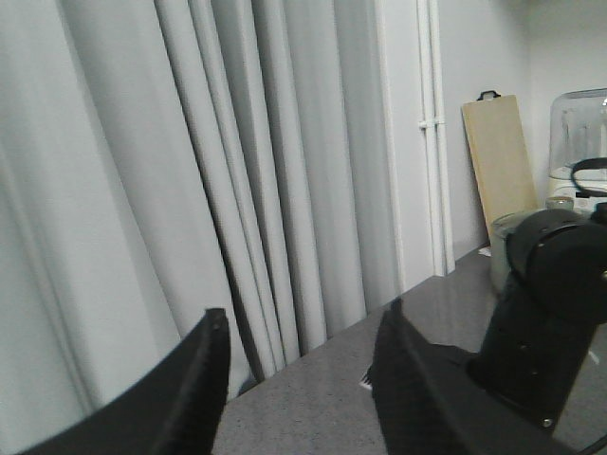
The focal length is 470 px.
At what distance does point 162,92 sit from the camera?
631 millimetres

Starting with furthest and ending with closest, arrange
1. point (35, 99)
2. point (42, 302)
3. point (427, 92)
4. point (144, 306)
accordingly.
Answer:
point (427, 92) → point (144, 306) → point (42, 302) → point (35, 99)

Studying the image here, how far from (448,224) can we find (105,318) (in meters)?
0.782

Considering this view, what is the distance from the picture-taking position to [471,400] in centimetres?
7.6

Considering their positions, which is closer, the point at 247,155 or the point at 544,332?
the point at 544,332

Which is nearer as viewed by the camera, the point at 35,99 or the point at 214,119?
the point at 35,99

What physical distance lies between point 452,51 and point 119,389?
97.0 centimetres

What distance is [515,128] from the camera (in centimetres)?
130.2

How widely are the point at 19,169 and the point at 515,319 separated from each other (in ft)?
1.733

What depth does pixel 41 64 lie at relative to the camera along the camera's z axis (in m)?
0.510

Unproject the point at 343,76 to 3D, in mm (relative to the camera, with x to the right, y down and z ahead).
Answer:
(75, -251, 887)

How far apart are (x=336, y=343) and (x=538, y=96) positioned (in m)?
1.012

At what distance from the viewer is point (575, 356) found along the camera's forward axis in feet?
0.881

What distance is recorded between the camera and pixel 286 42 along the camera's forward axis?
0.766 meters

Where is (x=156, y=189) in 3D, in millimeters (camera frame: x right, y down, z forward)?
(-207, -27, 656)

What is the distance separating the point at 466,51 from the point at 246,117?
0.669 metres

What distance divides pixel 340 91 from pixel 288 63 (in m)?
0.124

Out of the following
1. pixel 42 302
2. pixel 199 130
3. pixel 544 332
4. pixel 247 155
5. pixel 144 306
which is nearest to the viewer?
pixel 544 332

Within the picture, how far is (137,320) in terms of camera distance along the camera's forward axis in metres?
0.598

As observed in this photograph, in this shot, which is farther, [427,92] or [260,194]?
[427,92]

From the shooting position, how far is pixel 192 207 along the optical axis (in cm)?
68.1

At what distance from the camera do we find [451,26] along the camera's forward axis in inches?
42.80

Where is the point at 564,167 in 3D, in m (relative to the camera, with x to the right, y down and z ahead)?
(0.679, -0.108, 1.230)
